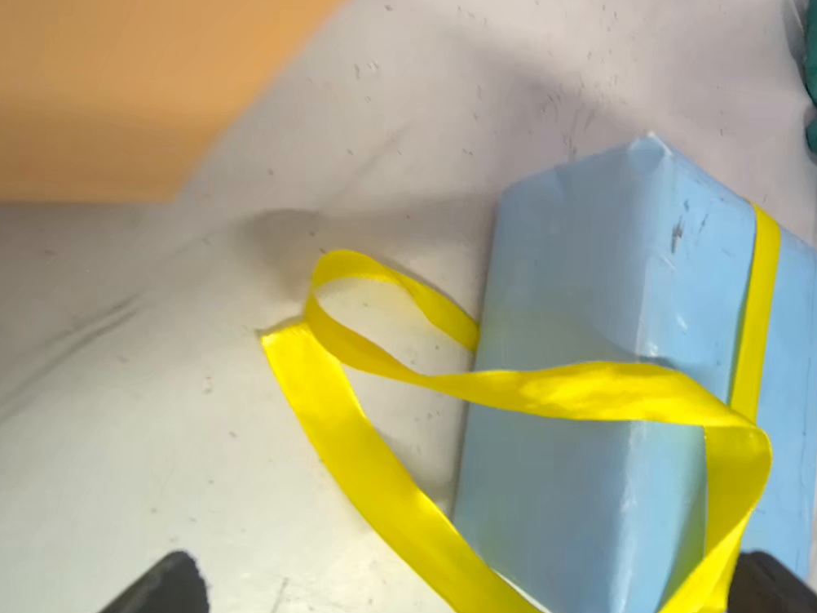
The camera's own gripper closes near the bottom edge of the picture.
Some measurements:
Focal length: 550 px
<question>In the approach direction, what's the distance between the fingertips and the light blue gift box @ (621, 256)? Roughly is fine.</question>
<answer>Approximately 8 cm</answer>
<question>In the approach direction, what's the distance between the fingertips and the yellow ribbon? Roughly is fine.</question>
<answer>Approximately 6 cm</answer>
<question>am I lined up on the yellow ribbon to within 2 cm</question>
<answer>No</answer>
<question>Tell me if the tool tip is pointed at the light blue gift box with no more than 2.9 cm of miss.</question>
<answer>No</answer>
